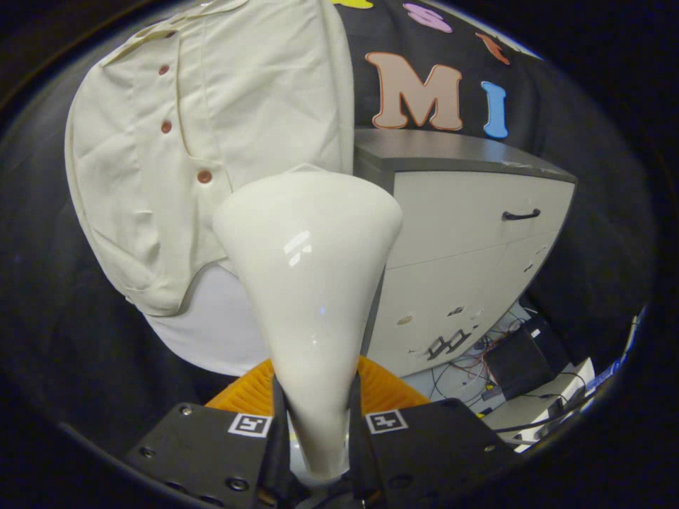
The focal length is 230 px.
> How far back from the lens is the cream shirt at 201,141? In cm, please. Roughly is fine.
17 cm
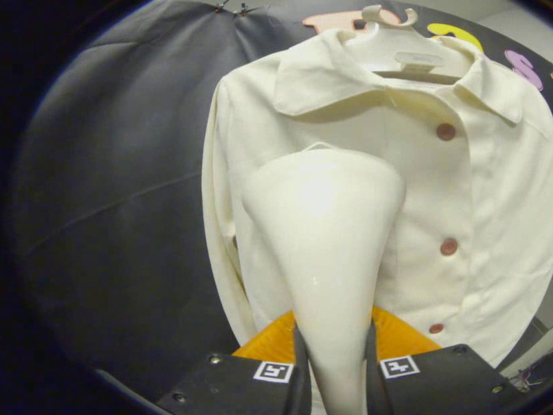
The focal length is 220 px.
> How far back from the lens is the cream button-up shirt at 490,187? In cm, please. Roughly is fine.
11 cm
